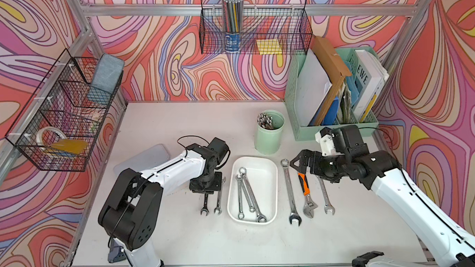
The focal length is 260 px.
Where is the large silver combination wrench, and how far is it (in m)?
(294, 216), 0.875 m
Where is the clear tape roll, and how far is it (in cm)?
(40, 141), 66.6 cm
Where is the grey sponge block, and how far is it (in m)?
(108, 71), 0.823 m
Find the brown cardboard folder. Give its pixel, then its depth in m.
(336, 70), 0.859 m
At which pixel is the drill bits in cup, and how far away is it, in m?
(266, 121), 0.921 m
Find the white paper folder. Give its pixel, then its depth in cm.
(314, 77), 97.4 cm
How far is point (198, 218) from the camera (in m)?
0.88
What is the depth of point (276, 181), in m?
0.89
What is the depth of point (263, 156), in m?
1.04
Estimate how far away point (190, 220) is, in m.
0.88
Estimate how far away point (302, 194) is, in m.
0.93
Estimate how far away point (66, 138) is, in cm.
74.8
